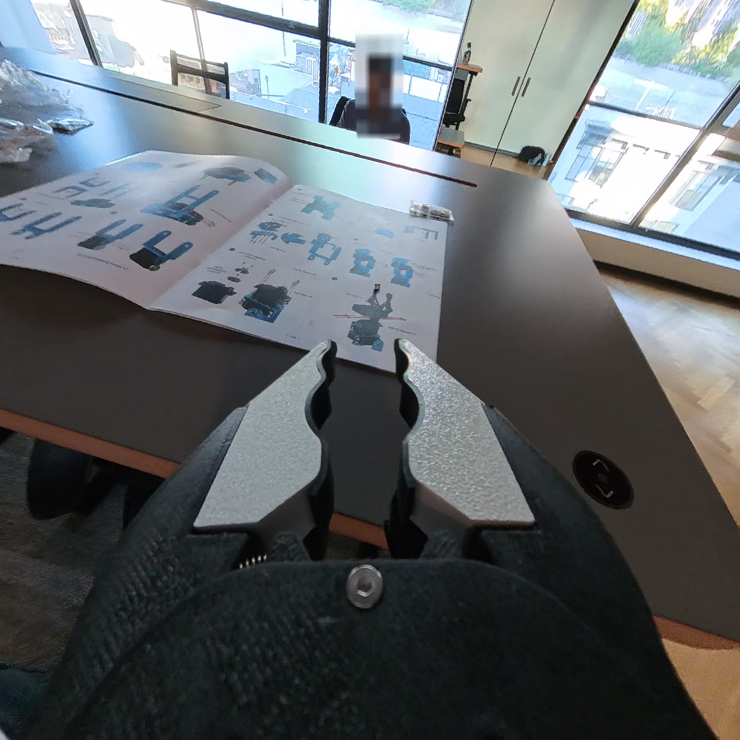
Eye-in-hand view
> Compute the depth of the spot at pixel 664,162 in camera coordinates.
~111.7 in.
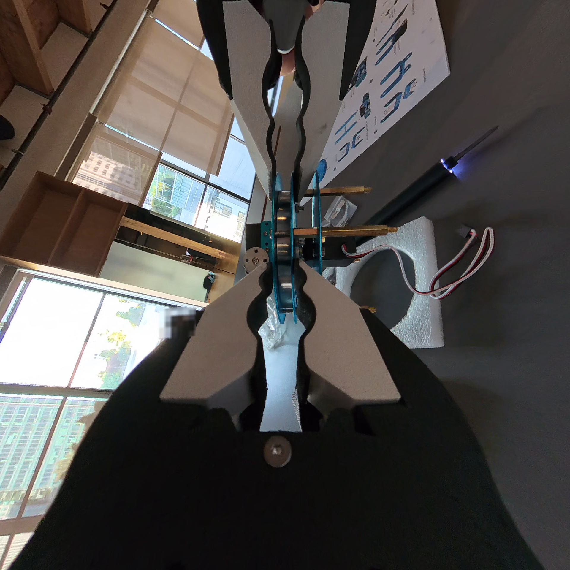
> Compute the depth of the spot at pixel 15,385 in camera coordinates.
~97.9 in.
